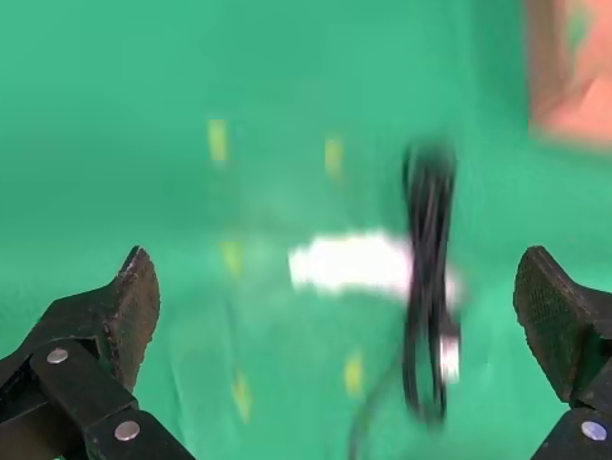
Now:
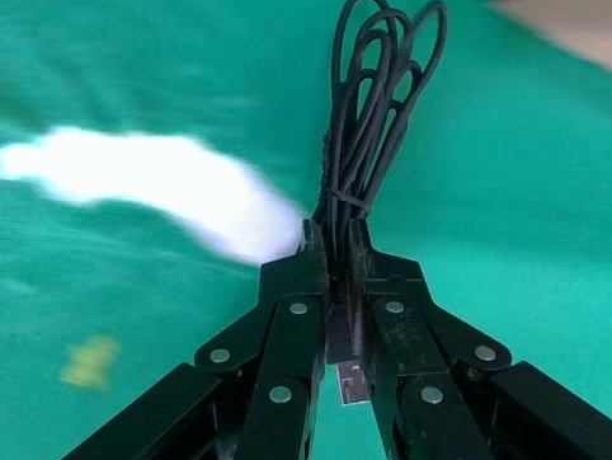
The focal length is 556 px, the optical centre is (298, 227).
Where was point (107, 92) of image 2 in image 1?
[344, 220]
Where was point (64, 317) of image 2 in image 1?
[344, 350]
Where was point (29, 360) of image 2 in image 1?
[331, 377]
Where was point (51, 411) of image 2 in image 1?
[347, 407]
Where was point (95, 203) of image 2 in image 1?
[350, 282]
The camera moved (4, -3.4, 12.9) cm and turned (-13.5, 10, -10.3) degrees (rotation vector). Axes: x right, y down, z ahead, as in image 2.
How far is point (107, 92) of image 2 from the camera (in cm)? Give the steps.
Same point in image 1: (344, 220)
Lens distortion: small
Corrected for the turn = (344, 220) rotated by (13.5, -10, 10.3) degrees = (259, 86)
Disparity in x = 259 - 107 = 152 px
Pixels from centre = 259 - 298 = -39 px
Depth = (focal length * move right - pixels from centre * move ahead) / disparity = (556 * 4 - (-39) * 12.9) / 152 = (2224 - (-503.1)) / 152 = 2727.1 / 152 = 17.9 cm
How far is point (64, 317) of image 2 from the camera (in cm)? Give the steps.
Same point in image 1: (344, 350)
Lens distortion: small
Corrected for the turn = (344, 350) rotated by (13.5, -10, 10.3) degrees = (236, 215)
Disparity in x = 236 - 64 = 172 px
Pixels from centre = 236 - 298 = -62 px
Depth = (focal length * move right - pixels from centre * move ahead) / disparity = (556 * 4 - (-62) * 12.9) / 172 = (2224 - (-799.8)) / 172 = 3023.8 / 172 = 17.6 cm
